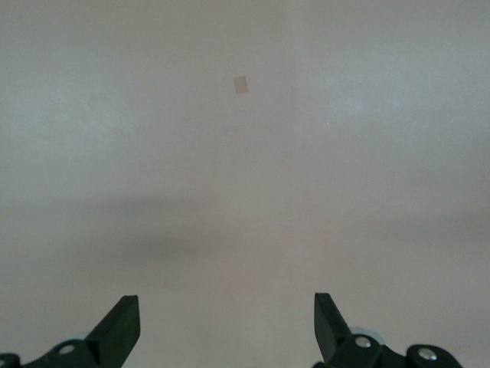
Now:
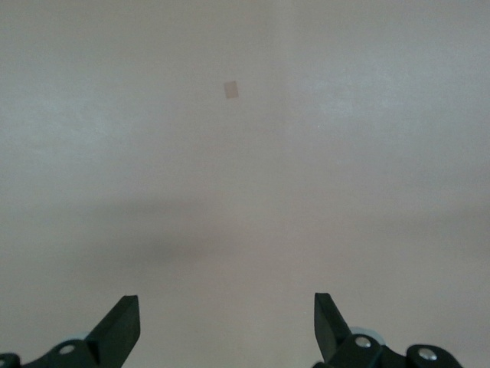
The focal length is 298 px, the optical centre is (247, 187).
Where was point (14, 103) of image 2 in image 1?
[21, 93]
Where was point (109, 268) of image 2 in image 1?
[113, 261]
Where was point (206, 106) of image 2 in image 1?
[215, 100]
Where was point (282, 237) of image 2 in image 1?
[288, 234]
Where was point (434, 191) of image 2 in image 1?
[441, 191]
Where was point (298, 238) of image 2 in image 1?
[304, 235]
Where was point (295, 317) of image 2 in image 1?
[298, 313]
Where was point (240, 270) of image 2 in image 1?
[245, 266]
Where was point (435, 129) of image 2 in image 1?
[444, 130]
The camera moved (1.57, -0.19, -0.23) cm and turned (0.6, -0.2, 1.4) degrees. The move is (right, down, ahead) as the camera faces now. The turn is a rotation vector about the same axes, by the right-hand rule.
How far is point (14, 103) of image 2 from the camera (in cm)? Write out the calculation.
Same point in image 1: (21, 93)
Lens distortion: small
With the camera's turn undone = (21, 93) rotated by (-0.6, 0.2, -1.4) degrees = (21, 102)
Parallax in x = 21 - 14 = 7 px, too small to triangulate
Estimated depth ≈ 55.7 cm
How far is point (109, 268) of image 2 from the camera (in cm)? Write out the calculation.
Same point in image 1: (113, 261)
Lens distortion: small
With the camera's turn undone = (113, 261) rotated by (-0.6, 0.2, -1.4) degrees = (116, 267)
Parallax in x = 116 - 109 = 7 px, too small to triangulate
Estimated depth ≈ 61.0 cm
